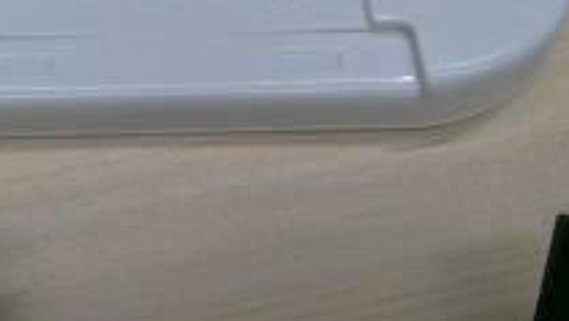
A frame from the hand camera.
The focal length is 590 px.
The white lid seen at <164, 4> lies at roughly twelve centimetres from the camera.
Depth-wise, of the point at <17, 42> and the point at <559, 88>, the nearer is the point at <17, 42>.
Relative to the camera, the point at <322, 131> sits at a depth of twelve centimetres.
Looking through the camera, the point at <23, 178> is about eleven centimetres away.
The photo places the point at <20, 115> at a depth of eleven centimetres.
The camera is separated from the point at <230, 251> by ten centimetres.
Between the white lid seen at <164, 4> and the point at <23, 178>, the distance is five centimetres.
